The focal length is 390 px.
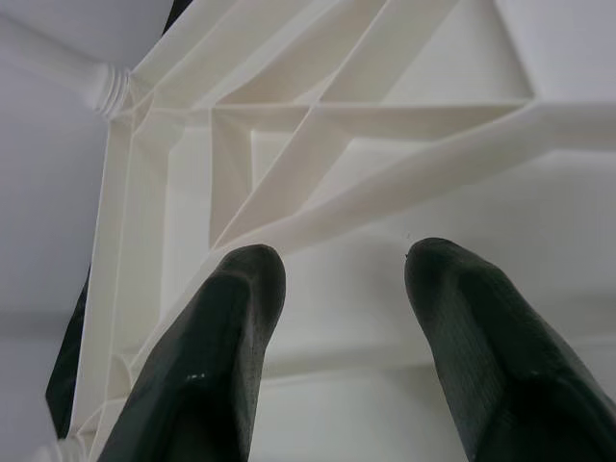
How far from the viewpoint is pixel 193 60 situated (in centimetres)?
30.2

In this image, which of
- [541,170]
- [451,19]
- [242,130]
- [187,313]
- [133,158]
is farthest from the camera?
[133,158]

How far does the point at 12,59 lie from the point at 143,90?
0.12 metres

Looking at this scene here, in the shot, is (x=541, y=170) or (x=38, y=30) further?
(x=38, y=30)

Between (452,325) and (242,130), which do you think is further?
(242,130)

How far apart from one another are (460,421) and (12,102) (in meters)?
0.43

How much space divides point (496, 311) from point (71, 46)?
450mm

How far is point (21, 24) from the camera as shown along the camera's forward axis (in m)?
0.35

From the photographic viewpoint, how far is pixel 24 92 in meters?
0.35

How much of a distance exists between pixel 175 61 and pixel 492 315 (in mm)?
325

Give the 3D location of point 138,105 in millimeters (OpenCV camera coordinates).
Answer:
(-154, -109, 345)

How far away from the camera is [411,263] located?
0.326 feet

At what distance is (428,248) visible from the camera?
0.09 metres

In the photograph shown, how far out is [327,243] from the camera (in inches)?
5.95

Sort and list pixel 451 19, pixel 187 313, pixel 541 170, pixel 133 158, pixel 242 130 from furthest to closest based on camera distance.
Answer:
1. pixel 133 158
2. pixel 242 130
3. pixel 451 19
4. pixel 541 170
5. pixel 187 313

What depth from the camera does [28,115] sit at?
1.160 feet

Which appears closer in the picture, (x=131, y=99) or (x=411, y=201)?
(x=411, y=201)

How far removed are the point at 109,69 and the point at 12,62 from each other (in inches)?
3.09

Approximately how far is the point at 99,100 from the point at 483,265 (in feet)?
1.31

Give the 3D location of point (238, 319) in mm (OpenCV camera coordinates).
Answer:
(-12, 15, 65)

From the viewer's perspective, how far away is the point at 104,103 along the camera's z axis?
1.198 feet

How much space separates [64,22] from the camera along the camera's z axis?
1.216ft

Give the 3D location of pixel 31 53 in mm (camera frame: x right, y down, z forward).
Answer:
(-257, -160, 356)
